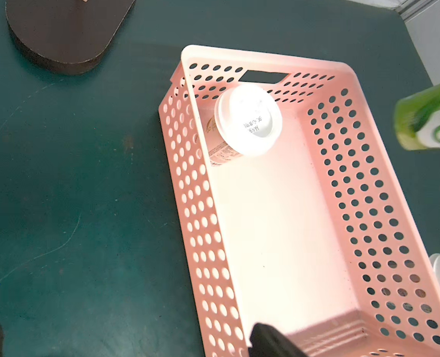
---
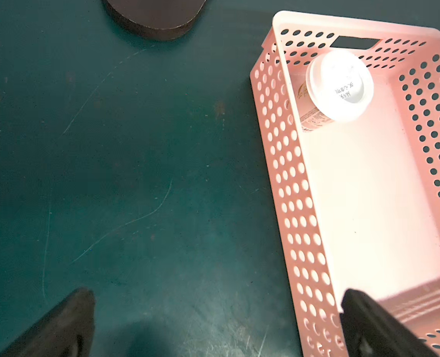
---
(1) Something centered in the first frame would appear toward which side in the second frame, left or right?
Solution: right
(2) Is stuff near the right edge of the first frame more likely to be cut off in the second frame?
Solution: yes
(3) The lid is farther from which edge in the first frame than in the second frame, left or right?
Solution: right
